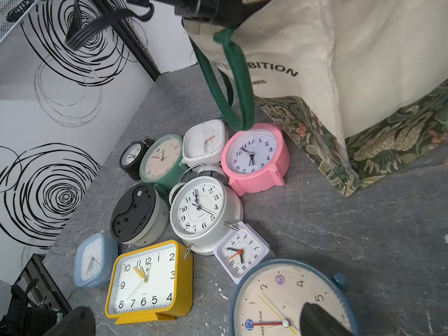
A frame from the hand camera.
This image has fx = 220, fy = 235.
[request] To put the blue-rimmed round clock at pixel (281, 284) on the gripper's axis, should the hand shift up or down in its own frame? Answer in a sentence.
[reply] In the gripper frame, the vertical direction toward the blue-rimmed round clock at pixel (281, 284) is down.
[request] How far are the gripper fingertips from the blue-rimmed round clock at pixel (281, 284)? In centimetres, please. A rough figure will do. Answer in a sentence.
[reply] The fingertips are 19cm from the blue-rimmed round clock at pixel (281, 284).
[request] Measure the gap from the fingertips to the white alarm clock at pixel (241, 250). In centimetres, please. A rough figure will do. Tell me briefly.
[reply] About 21cm from the white alarm clock at pixel (241, 250).
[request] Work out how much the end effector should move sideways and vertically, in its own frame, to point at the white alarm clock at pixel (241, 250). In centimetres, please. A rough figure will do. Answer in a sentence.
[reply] The alignment correction needed for the white alarm clock at pixel (241, 250) in the end effector's frame is 6cm to the right and 11cm down.
